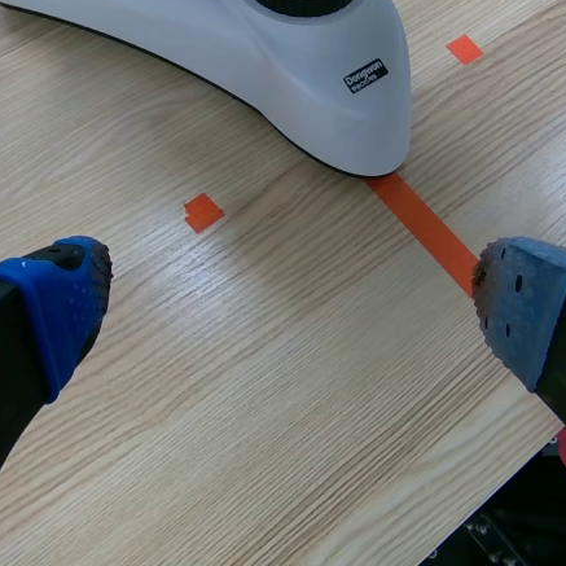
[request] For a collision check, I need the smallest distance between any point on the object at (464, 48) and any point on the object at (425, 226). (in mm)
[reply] 104 mm
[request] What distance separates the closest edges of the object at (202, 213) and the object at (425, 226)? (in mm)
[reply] 88 mm
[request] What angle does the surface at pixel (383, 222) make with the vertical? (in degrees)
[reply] 90 degrees
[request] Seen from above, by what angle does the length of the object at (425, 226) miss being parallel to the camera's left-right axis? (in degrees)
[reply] 52 degrees
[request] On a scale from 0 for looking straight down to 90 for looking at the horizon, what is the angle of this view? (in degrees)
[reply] 20 degrees
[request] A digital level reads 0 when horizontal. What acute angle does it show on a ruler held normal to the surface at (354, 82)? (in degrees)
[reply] 68 degrees
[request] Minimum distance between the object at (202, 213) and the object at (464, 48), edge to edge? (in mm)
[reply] 195 mm
